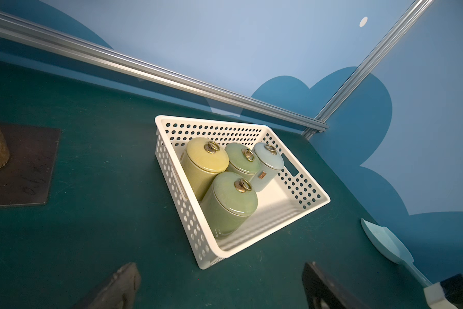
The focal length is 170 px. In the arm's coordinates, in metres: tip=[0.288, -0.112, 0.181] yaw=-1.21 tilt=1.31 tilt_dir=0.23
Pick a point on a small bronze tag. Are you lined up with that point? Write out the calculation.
Small bronze tag: pixel (262, 176)
Where the gripper would land, going straight down: below the picture
Gap right in the picture ≈ 0.153 m
Gap up in the picture ≈ 0.225 m
Picture right, in the arm's axes = (cos(yaw), sin(yaw)) = (cos(-1.21), sin(-1.21)) = (0.353, -0.936)
Picture up, in the arm's axes = (-sin(yaw), cos(yaw)) = (0.936, 0.353)
Move = gap right × picture right + gap up × picture up = 0.153 × (0.353, -0.936) + 0.225 × (0.936, 0.353) = (0.265, -0.064) m
Target = tip + move = (0.288, -0.112) + (0.265, -0.064) = (0.553, -0.176) m
Distance to move = √(0.265² + (-0.064)²) = 0.273 m
Lined up (within 0.02 m)? 0.273 ≥ 0.02, so no
